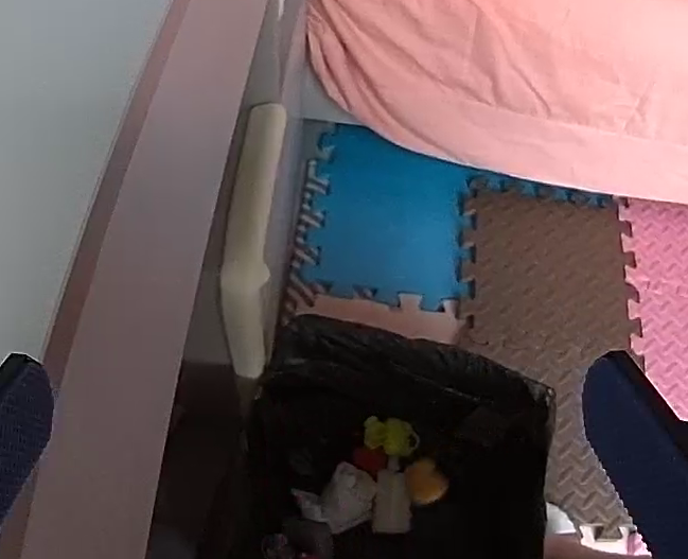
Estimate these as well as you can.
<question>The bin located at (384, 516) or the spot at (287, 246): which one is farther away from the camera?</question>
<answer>the spot at (287, 246)</answer>
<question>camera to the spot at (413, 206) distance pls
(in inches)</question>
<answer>43.1 in</answer>
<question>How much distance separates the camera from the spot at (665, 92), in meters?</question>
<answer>0.870 m</answer>
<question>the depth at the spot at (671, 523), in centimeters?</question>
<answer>8.0 cm</answer>
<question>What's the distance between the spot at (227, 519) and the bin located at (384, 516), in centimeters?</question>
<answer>25.2 cm</answer>
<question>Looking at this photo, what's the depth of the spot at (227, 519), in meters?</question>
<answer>0.629 m</answer>
